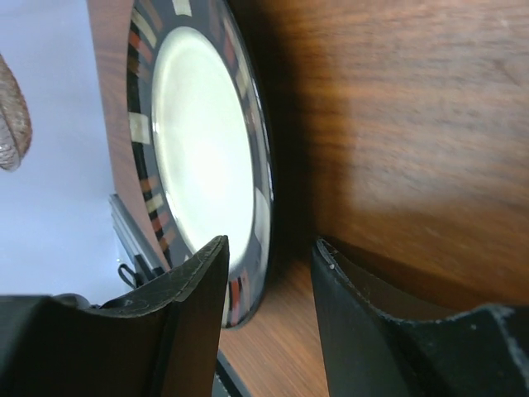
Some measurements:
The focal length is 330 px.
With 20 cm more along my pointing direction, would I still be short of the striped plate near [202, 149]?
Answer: No.
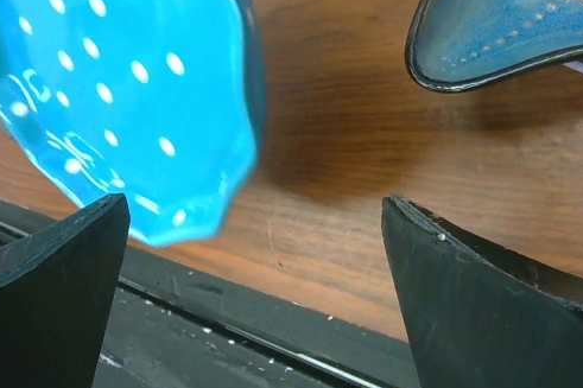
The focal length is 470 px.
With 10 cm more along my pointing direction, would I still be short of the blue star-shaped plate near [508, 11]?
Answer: No.
